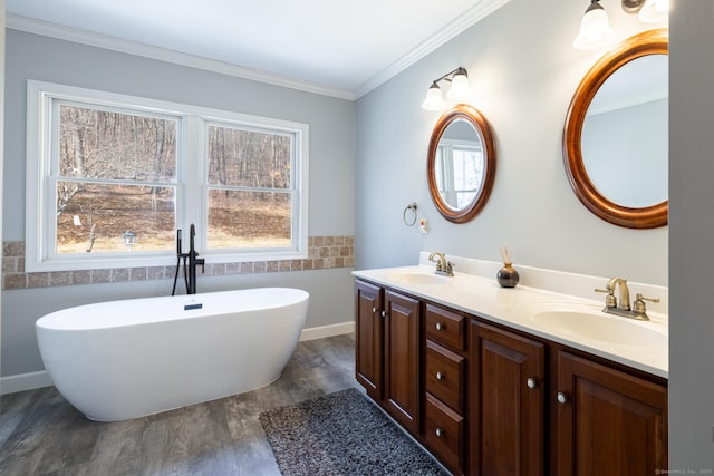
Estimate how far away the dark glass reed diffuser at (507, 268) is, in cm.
186.7
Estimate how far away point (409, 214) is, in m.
2.83
